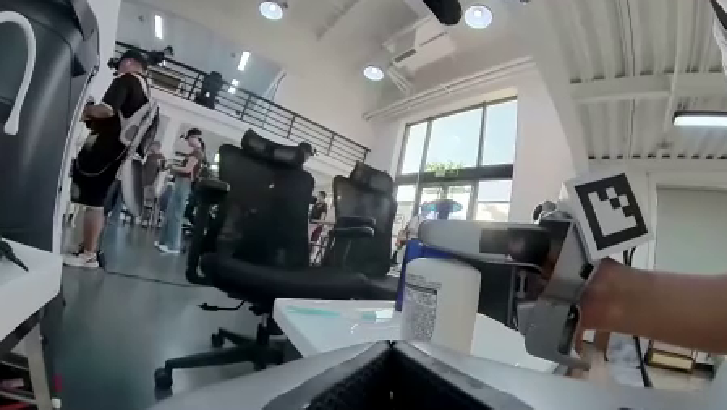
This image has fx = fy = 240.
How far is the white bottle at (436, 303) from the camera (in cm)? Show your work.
Physical span ≈ 6.3 cm
Edges: (403, 299), (476, 308)
Span in the image = √((476 - 403)² + (308 - 299)²) = 74 px
Depth = focal length × physical span / span in the image = 240 × 6.3 / 74 = 20.4 cm
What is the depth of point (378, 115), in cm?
671.8
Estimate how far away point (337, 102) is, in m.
6.271
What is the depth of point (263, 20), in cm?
446.7
